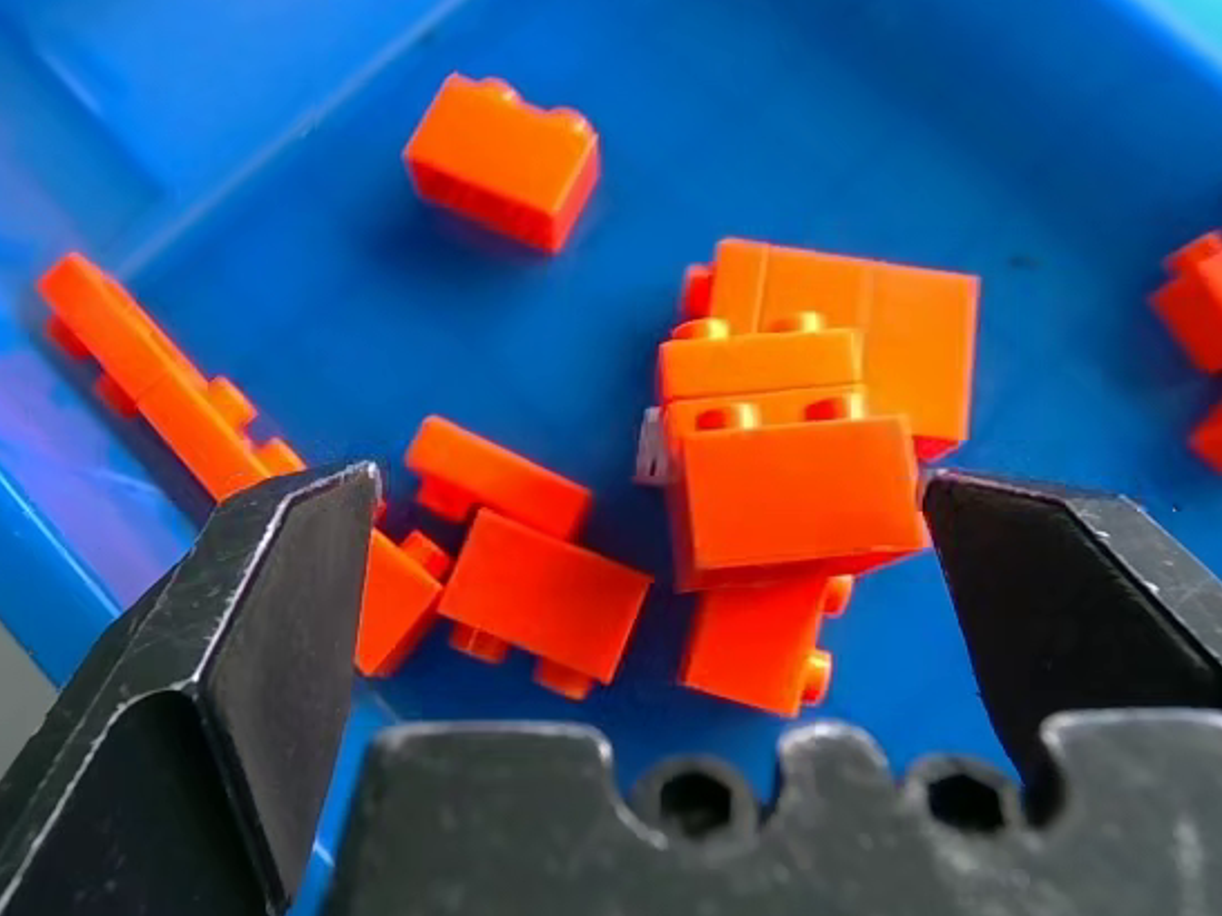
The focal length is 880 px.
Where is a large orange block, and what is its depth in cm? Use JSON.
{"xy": [523, 588], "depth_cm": 14.1}
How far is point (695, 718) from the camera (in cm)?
15.2
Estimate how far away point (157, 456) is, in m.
0.155
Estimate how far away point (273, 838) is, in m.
0.069
